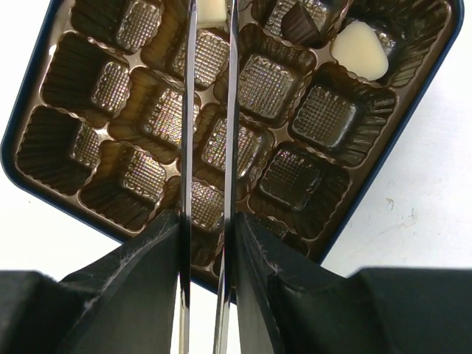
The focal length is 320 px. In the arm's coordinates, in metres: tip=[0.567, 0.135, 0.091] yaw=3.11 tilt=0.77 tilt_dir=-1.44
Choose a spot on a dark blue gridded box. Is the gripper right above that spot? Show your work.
Dark blue gridded box: at (61, 158)
Spot straight below the gripper: (221, 193)
Offset right in the image ≈ -0.109 m
Offset up in the image ≈ 0.022 m
Image right, in the arm's axes = (cos(yaw), sin(yaw)) = (cos(3.11), sin(3.11)) = (-1.000, 0.032)
Image up, in the arm's axes = (-sin(yaw), cos(yaw)) = (-0.032, -1.000)
Move = offset right × image right + offset up × image up = -0.109 × (-1.000, 0.032) + 0.022 × (-0.032, -1.000) = (0.108, -0.025) m
Goal = tip + move = (0.567, 0.135) + (0.108, -0.025) = (0.675, 0.110) m
Length of the move = √(0.108² + (-0.025)²) = 0.111 m
Lined up (within 0.02 m)? 0.111 ≥ 0.02, so no
